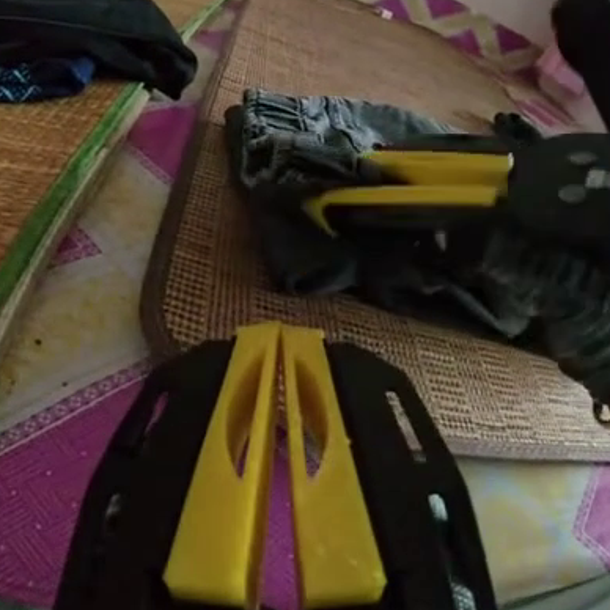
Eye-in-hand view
Which has more distance from the camera: the spot at pixel (x=14, y=11) or the spot at pixel (x=209, y=25)? Use a full sentence.
Out of the spot at pixel (x=209, y=25) and the spot at pixel (x=14, y=11), the one further from the camera is the spot at pixel (x=209, y=25).

How far from the camera would you say the spot at pixel (x=135, y=324) is? Use a full sentence.
The camera sees the spot at pixel (x=135, y=324) at a depth of 13.1 in.

What's the distance to the spot at pixel (x=0, y=440) from the camera position? Use a full sentence.
Looking through the camera, the spot at pixel (x=0, y=440) is about 9.3 in away.

The spot at pixel (x=79, y=140) is how far from the camera? Use a full sentence.
The distance between the lens and the spot at pixel (x=79, y=140) is 16.5 in.

How far is it from the spot at pixel (x=79, y=140) over to the spot at pixel (x=14, y=11)? Use a full sentence.
Taking depth into account, the spot at pixel (x=79, y=140) and the spot at pixel (x=14, y=11) are 8.1 in apart.

